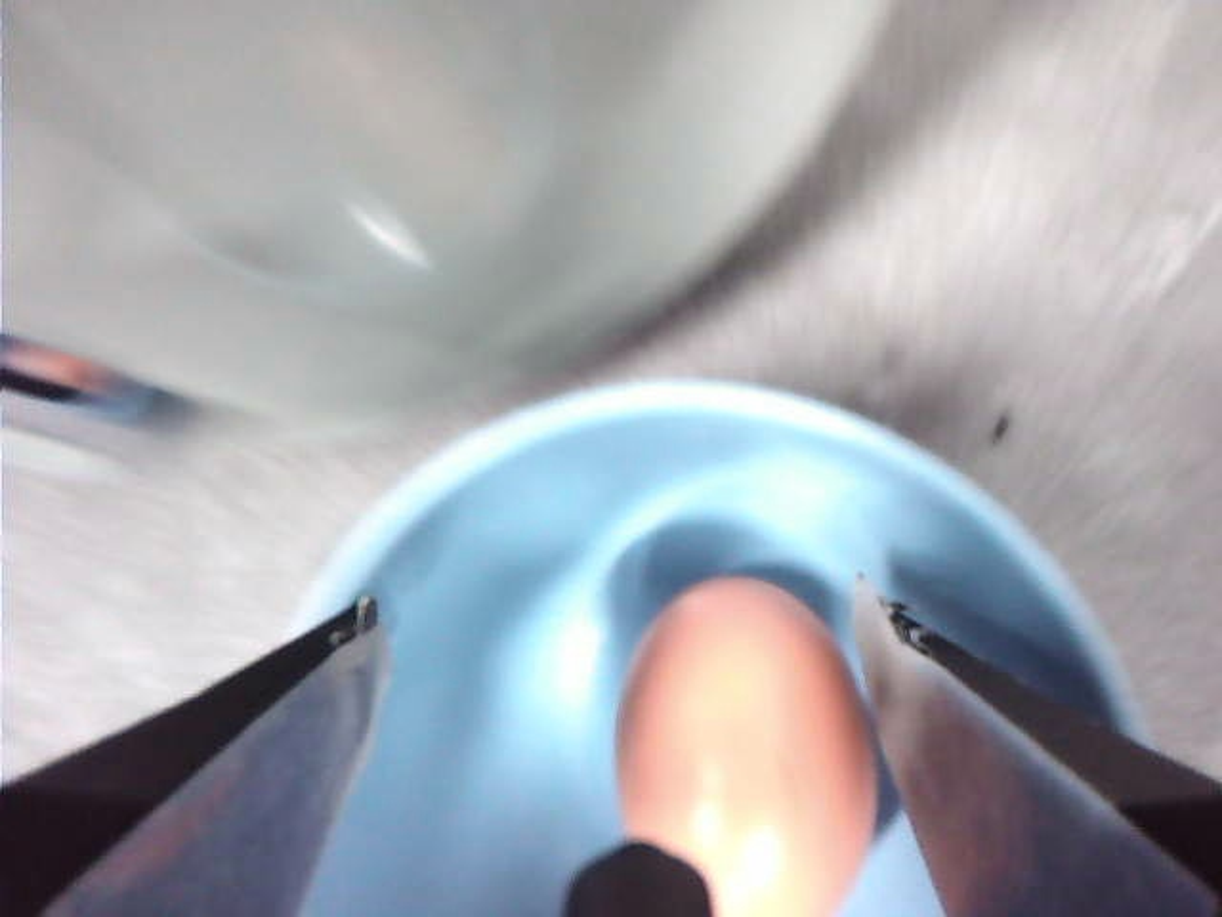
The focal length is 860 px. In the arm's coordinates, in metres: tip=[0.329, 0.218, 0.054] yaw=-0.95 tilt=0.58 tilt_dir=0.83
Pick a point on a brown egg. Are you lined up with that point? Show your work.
Brown egg: at (751, 734)
Where the gripper would land: (640, 623)
Gap right in the image ≈ 0.019 m
Gap up in the image ≈ -0.017 m
Image right, in the arm's axes = (cos(yaw), sin(yaw)) = (cos(-0.95), sin(-0.95)) = (0.582, -0.813)
Image up, in the arm's axes = (-sin(yaw), cos(yaw)) = (0.813, 0.582)
Move = gap right × image right + gap up × image up = 0.019 × (0.582, -0.813) + (-0.017) × (0.813, 0.582) = (-0.003, -0.025) m
Target = tip + move = (0.329, 0.218) + (-0.003, -0.025) = (0.326, 0.193) m
Length of the move = √((-0.003)² + (-0.025)²) = 0.025 m
Lined up (within 0.02 m)? 0.025 ≥ 0.02, so no
